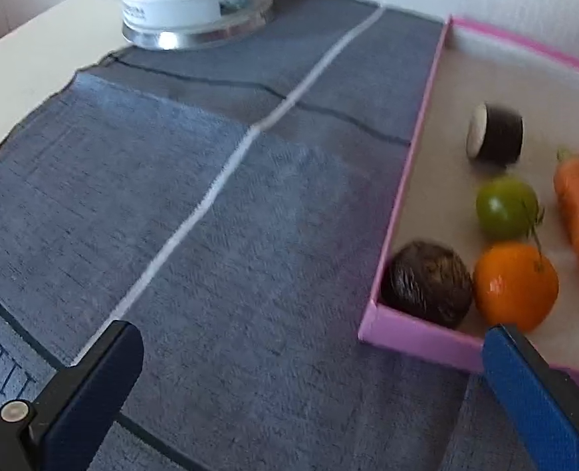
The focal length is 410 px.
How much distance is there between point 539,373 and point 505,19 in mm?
377

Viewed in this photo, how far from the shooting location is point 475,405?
0.476ft

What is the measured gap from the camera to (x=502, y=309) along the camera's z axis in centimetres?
14.7

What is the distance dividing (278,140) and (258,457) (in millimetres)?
164

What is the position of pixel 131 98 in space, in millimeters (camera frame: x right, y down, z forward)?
(-110, -92, 255)

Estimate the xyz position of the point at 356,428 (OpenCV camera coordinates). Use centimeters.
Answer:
(2.4, 7.4, 14.1)

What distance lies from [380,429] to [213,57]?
0.947 feet

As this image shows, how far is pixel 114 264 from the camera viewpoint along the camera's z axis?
7.34 inches

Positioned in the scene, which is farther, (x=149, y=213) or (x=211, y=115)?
(x=211, y=115)

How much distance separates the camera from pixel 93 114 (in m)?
0.258

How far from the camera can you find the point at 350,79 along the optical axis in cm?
27.9

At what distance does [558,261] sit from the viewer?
0.607 ft

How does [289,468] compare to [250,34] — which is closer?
[289,468]

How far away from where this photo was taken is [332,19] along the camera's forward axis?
346 mm

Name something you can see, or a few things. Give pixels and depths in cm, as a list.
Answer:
- grey cloth (196,246): 19.4 cm

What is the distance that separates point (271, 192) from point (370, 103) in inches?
4.21

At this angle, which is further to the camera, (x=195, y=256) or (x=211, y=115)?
(x=211, y=115)

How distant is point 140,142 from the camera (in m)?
0.239
